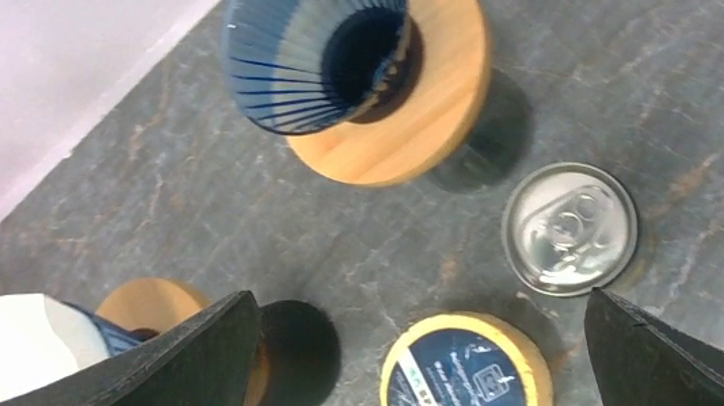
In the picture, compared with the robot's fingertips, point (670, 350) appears lower.
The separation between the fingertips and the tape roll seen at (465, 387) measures 0.228 m.
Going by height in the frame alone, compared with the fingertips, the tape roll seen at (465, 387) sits lower.
